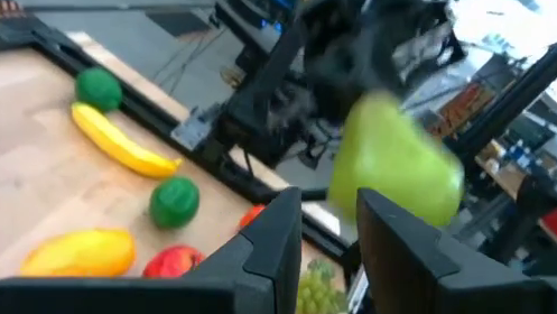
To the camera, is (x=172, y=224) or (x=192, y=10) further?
(x=192, y=10)

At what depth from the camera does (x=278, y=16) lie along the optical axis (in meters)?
1.406

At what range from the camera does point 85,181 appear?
1.632 ft

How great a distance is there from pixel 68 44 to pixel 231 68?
10.886 ft

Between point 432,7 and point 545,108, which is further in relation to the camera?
point 545,108

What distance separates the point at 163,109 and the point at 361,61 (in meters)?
0.561

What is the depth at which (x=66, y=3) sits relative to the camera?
109.11 inches

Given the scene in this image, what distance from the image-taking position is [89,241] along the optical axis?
0.372m

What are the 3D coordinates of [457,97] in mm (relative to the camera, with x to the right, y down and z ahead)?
(2322, -777, 4576)

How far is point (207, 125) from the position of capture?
79.2cm

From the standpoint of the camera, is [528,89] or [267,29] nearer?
[528,89]

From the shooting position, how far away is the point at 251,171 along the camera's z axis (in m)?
0.744

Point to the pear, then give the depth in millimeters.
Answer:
(396, 163), 197 millimeters

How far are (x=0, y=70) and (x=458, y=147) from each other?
29.62 inches

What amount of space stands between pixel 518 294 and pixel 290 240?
4.5 centimetres

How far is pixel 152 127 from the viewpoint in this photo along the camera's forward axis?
0.679 meters

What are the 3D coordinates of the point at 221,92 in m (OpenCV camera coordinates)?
(-0.536, -0.609, 3.427)

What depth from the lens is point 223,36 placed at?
457.5 centimetres
